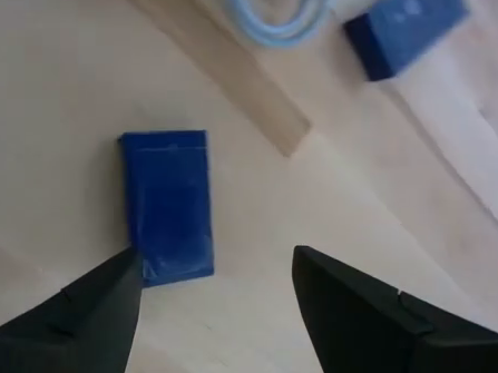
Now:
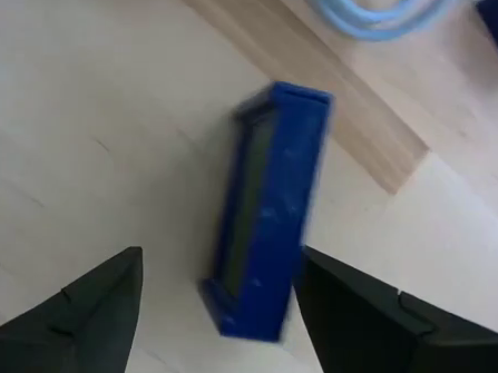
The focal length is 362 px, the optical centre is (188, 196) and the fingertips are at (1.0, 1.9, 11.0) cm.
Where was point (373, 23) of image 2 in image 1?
[275, 35]
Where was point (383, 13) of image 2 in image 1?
[281, 28]
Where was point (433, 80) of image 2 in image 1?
[315, 76]
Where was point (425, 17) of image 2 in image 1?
[308, 29]
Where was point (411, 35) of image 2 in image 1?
[300, 43]
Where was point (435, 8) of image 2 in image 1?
[314, 23]
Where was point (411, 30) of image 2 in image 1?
[300, 40]
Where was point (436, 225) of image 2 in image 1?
[316, 180]
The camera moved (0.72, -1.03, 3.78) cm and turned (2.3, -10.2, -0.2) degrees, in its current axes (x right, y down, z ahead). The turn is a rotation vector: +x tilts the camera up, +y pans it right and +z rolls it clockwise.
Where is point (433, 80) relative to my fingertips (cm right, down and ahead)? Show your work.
Same point in image 1: (315, 76)
Lens distortion: small
Corrected for the turn = (315, 76) rotated by (-2.3, 10.2, 0.2) degrees = (391, 83)
Parallax in x = 391 - 433 = -42 px
Pixels from centre = 391 - 188 = 203 px
Depth = (focal length * move right - pixels from centre * move ahead) / parallax = (362 * 0.72 - 203 * 3.78) / (-42) = (260.64 - 767.34) / (-42) = -506.7 / (-42) = 12.1 cm
Right of the camera ~ 8.4 cm
Down from the camera ~ -3.9 cm
Offset = (right, down, depth) - fingertips = (8.4, -3.9, 12.1) - (1.0, 1.9, 11.0) = (7.4, -5.8, 1.1) cm
If I closed now, would that point be between the fingertips? no
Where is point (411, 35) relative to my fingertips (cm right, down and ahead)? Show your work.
Same point in image 1: (300, 43)
Lens distortion: small
Corrected for the turn = (300, 43) rotated by (-2.3, 10.2, 0.2) degrees = (374, 50)
Parallax in x = 374 - 411 = -37 px
Pixels from centre = 374 - 188 = 186 px
Depth = (focal length * move right - pixels from centre * move ahead) / parallax = (362 * 0.72 - 186 * 3.78) / (-37) = (260.64 - 703.08) / (-37) = -442.44 / (-37) = 12.0 cm
Right of the camera ~ 7.6 cm
Down from the camera ~ -5.4 cm
Offset = (right, down, depth) - fingertips = (7.6, -5.4, 12.0) - (1.0, 1.9, 11.0) = (6.6, -7.3, 1.0) cm
If I closed now, would that point be between the fingertips? no
